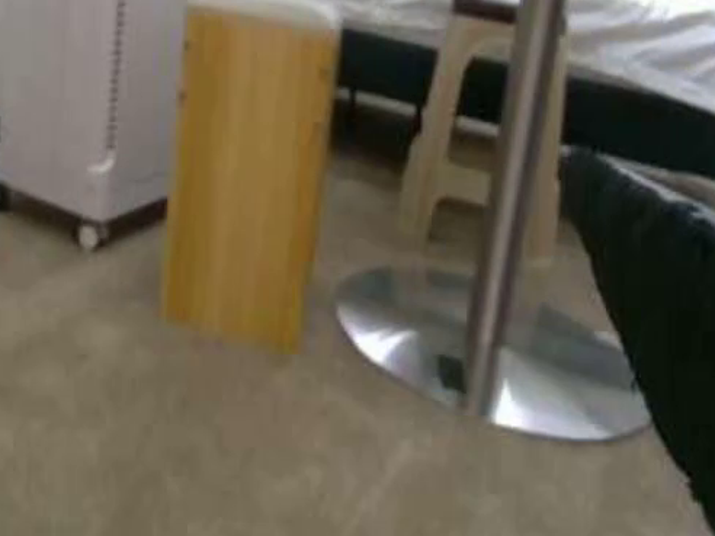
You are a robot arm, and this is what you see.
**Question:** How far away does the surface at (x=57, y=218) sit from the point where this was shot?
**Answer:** ~53 inches

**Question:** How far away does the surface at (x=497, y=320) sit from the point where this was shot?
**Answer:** ~47 inches

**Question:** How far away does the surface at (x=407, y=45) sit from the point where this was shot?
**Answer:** ~87 inches

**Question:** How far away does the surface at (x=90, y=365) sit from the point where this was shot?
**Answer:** ~37 inches

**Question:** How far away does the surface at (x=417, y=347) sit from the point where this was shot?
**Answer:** ~47 inches

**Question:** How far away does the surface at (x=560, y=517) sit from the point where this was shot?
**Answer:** ~36 inches

